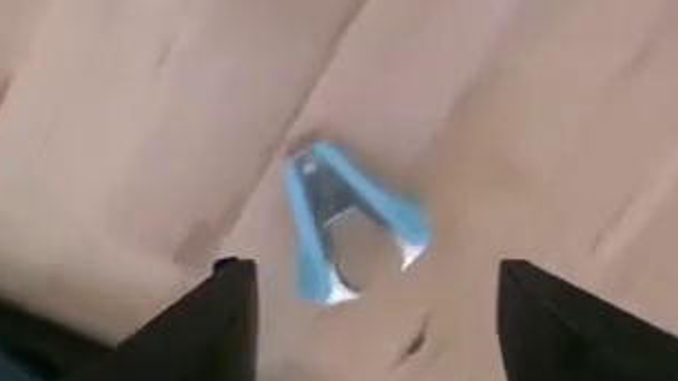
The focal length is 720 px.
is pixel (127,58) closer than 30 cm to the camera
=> Yes.
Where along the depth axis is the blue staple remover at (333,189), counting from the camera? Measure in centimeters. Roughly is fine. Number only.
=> 25
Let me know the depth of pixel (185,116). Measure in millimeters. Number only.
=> 239
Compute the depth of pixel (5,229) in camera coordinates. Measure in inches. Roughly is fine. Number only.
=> 10
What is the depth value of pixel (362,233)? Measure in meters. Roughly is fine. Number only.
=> 0.26
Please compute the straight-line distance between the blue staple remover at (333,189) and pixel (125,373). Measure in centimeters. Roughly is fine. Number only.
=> 18
